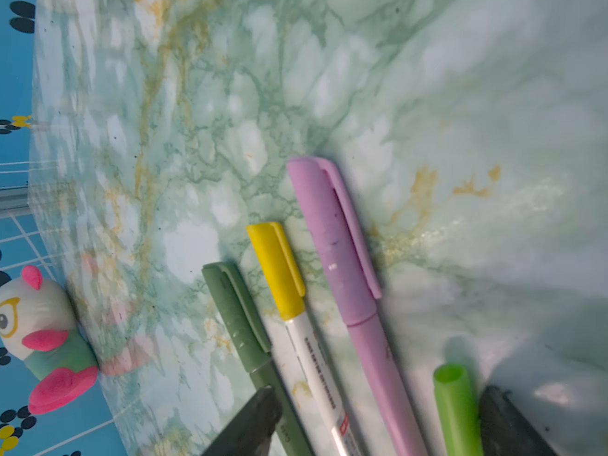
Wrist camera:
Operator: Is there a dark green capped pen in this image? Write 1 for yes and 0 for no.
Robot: 1
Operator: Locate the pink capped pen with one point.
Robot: (341,254)
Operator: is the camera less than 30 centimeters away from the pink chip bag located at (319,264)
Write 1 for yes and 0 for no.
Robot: not in the image
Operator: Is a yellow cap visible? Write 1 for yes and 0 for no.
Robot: 1
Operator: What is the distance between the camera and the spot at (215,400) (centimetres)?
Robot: ~25.4 centimeters
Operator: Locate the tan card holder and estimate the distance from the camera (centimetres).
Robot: not visible
